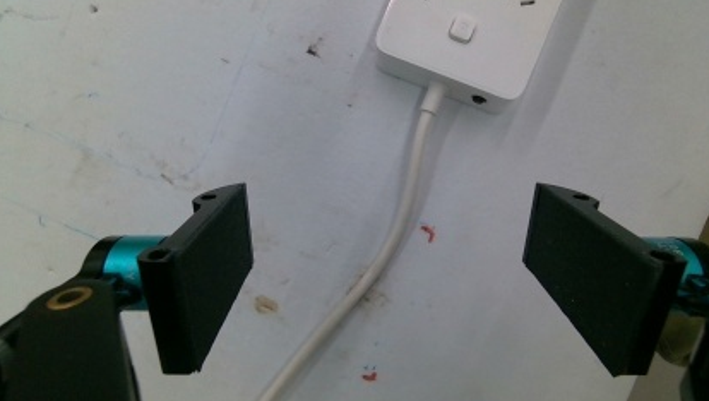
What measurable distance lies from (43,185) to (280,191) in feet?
0.545

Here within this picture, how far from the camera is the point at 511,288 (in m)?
0.226

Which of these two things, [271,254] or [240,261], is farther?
[271,254]

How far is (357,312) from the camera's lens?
234 millimetres

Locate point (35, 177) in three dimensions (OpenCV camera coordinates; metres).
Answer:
(-0.220, -0.016, 0.255)

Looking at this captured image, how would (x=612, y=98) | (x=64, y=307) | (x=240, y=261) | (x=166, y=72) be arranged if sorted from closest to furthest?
(x=64, y=307) → (x=240, y=261) → (x=612, y=98) → (x=166, y=72)

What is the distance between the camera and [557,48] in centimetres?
22.4

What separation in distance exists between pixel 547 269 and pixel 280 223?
0.562 ft

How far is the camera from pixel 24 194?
25.5 cm

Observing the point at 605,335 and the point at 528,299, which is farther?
the point at 528,299

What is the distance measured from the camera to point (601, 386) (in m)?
0.221

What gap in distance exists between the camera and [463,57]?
20.1 cm

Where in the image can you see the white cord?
(389, 244)

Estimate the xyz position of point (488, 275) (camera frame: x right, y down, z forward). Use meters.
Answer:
(0.082, 0.046, 0.227)

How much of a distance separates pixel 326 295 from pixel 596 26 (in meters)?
0.234

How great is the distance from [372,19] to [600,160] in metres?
0.164

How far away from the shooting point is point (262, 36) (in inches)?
9.50

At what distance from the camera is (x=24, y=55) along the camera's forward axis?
256mm
